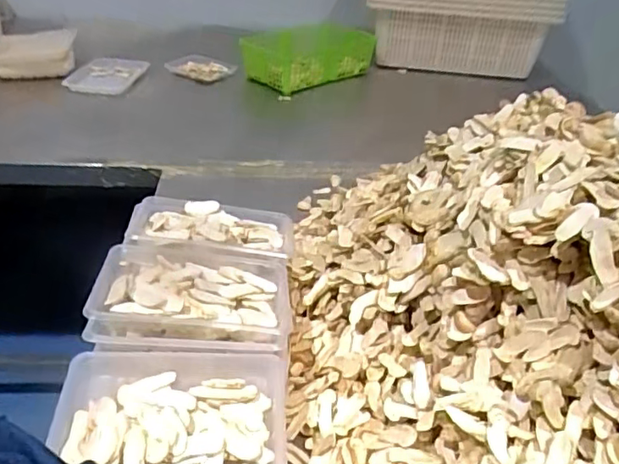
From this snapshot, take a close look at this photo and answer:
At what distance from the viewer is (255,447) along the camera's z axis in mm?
522

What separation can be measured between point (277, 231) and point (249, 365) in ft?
0.83

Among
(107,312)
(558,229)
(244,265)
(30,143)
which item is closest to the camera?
(558,229)

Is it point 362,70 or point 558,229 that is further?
point 362,70

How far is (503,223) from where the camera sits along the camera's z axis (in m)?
0.54

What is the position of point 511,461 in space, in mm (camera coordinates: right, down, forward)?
(181, 206, 518)

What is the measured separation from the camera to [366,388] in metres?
0.62

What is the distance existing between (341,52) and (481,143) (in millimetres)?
1005

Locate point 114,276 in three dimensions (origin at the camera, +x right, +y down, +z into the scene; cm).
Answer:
(-22.1, 5.1, 63.7)

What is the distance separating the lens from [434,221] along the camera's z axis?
653 mm

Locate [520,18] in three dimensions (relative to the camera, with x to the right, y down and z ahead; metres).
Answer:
(0.561, -0.569, 1.537)

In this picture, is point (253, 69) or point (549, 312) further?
point (253, 69)

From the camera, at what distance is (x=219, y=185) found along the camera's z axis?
1144mm

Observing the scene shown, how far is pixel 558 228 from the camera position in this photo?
0.51m

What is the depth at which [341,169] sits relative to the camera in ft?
3.82

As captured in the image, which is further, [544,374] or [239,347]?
[239,347]

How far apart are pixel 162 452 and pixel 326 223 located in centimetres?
49.1

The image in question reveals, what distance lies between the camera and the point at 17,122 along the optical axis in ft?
5.04

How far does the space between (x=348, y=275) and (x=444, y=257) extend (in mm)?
134

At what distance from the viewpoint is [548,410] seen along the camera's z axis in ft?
1.68

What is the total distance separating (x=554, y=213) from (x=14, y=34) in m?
1.79

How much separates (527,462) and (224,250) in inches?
15.69

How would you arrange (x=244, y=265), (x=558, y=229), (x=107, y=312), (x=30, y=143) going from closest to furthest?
(x=558, y=229)
(x=107, y=312)
(x=244, y=265)
(x=30, y=143)
